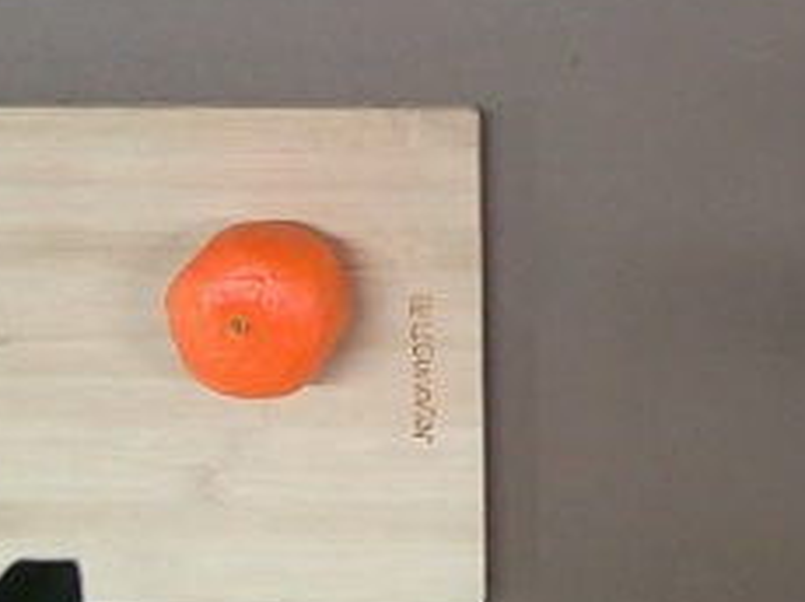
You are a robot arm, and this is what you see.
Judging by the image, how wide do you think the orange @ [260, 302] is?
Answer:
76 mm
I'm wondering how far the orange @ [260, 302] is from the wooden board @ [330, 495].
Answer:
124 mm
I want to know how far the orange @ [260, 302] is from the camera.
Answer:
552 mm
